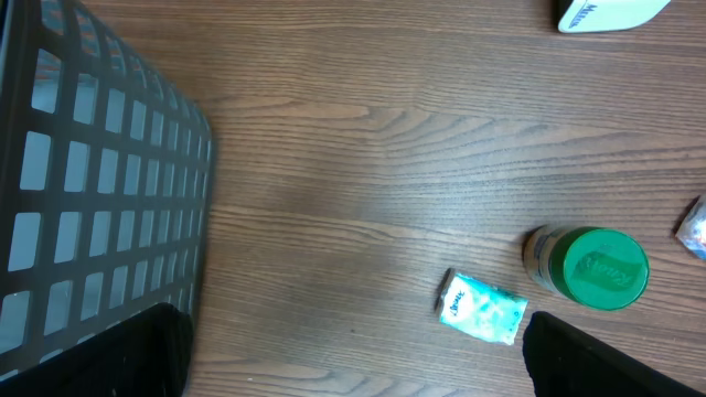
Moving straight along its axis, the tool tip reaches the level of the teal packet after 19.1 cm.
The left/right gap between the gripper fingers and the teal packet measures 12.0 cm right.
